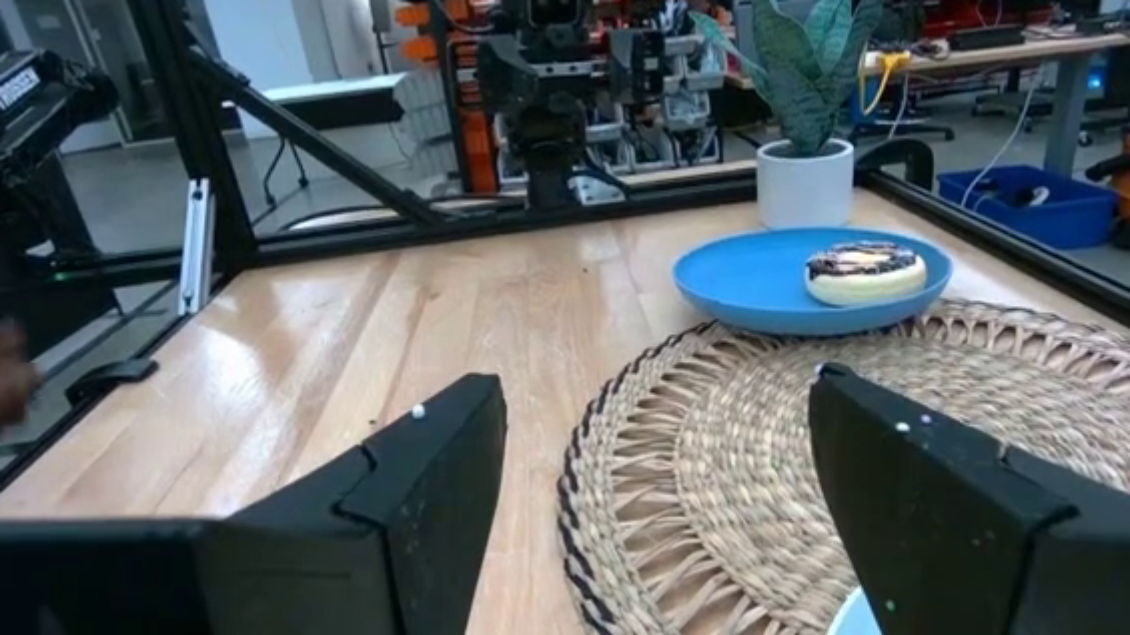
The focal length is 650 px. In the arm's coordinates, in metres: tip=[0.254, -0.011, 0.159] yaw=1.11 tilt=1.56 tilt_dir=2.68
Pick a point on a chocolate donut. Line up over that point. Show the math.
Chocolate donut: at (866, 271)
Going straight down, the gripper lands: below the picture
Error right in the picture ≈ 0.164 m
Error up in the picture ≈ 0.327 m
Picture right, in the arm's axes = (cos(yaw), sin(yaw)) = (cos(1.11), sin(1.11)) = (0.445, 0.896)
Picture up, in the arm's axes = (-sin(yaw), cos(yaw)) = (-0.896, 0.445)
Move = error right × picture right + error up × picture up = 0.164 × (0.445, 0.896) + 0.327 × (-0.896, 0.445) = (-0.220, 0.292) m
Target = tip + move = (0.254, -0.011) + (-0.220, 0.292) = (0.034, 0.281) m
Distance to move = √((-0.220)² + 0.292²) = 0.366 m
Lined up before the move (within 0.02 m)? 0.366 ≥ 0.02, so no
